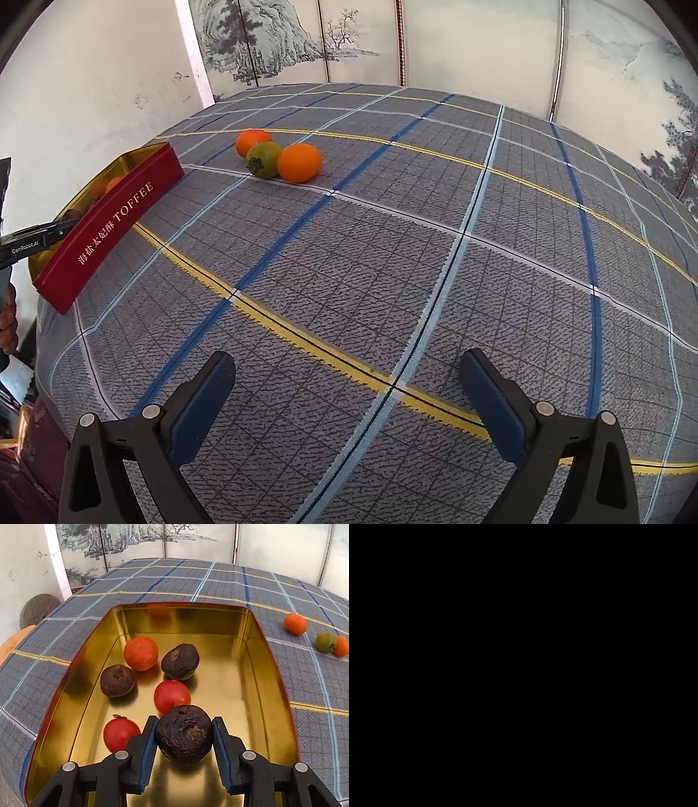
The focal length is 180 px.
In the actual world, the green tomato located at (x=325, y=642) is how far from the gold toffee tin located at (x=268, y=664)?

6.1 inches

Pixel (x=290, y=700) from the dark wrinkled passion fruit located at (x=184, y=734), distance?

5.3 inches

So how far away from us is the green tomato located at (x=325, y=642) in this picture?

7.7 inches

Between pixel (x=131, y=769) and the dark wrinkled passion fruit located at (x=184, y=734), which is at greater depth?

The dark wrinkled passion fruit located at (x=184, y=734)

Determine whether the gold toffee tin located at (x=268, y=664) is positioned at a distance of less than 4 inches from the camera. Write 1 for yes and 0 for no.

0

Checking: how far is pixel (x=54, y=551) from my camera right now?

43.8 inches

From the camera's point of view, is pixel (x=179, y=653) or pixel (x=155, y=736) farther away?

Pixel (x=179, y=653)

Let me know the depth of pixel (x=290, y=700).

6.3 inches

